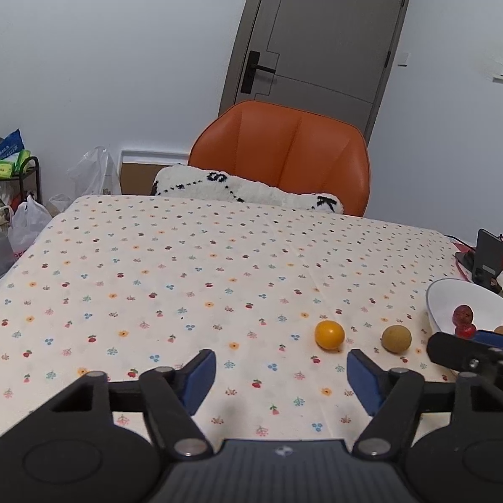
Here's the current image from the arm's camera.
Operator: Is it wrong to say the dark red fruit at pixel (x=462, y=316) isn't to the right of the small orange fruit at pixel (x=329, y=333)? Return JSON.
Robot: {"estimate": "yes"}
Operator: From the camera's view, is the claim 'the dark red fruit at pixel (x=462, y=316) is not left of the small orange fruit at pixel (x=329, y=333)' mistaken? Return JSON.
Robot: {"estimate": "no"}
